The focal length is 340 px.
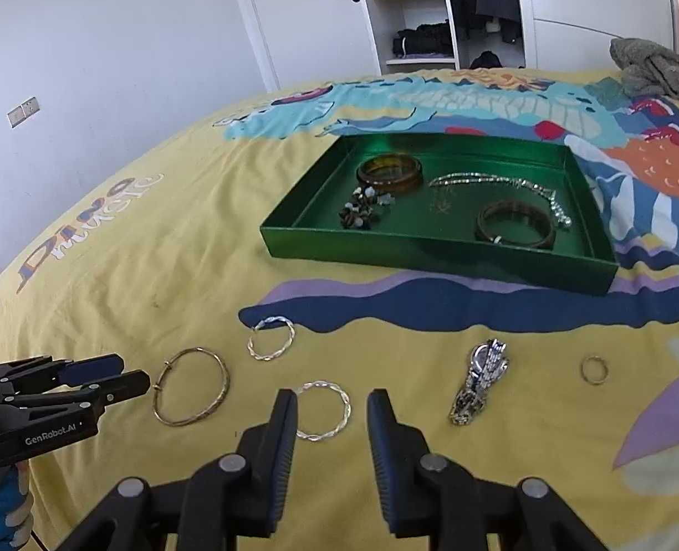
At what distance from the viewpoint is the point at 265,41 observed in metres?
2.076

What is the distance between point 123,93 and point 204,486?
2.112 meters

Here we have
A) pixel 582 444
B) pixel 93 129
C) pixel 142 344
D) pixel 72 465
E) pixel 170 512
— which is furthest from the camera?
pixel 93 129

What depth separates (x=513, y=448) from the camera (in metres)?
0.149

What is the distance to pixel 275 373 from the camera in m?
0.224

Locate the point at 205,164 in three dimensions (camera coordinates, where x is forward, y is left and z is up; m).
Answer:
(0.589, 0.251, 0.217)

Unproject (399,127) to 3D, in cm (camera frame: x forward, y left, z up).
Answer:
(51.1, -9.8, 24.3)

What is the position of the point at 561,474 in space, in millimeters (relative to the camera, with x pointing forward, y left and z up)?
(127, -118, -101)

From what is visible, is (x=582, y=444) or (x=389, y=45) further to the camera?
(x=389, y=45)

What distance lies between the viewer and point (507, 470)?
14.0cm

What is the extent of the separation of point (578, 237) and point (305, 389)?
0.271m

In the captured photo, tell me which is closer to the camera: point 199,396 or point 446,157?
point 199,396

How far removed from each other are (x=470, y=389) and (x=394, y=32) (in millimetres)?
1921

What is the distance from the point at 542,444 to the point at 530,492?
4.44 inches

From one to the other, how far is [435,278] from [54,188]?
1.851 meters

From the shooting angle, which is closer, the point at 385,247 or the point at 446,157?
the point at 385,247

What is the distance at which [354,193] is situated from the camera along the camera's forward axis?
0.350 metres

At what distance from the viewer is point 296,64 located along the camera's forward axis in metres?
2.148

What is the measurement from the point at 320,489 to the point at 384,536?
1.76 inches

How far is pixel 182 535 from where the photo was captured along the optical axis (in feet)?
0.157

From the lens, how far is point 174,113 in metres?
1.771

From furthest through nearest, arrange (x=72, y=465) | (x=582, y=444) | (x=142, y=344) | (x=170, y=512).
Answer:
(x=142, y=344) > (x=72, y=465) > (x=582, y=444) > (x=170, y=512)

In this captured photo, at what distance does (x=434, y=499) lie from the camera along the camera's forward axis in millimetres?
66
